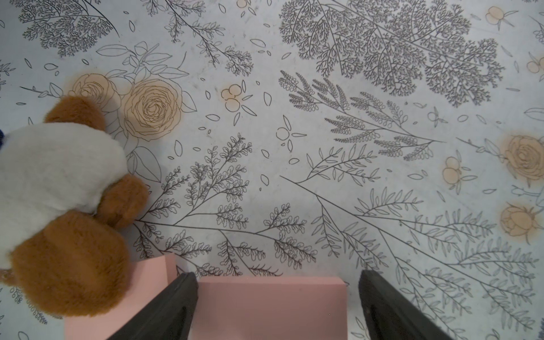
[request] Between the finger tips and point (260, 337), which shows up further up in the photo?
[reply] the finger tips
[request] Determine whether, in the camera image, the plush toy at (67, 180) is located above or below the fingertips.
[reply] above
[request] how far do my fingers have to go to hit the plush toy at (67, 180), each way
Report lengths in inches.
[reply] 3.7 to the left, then 1.8 up, then 0.5 forward
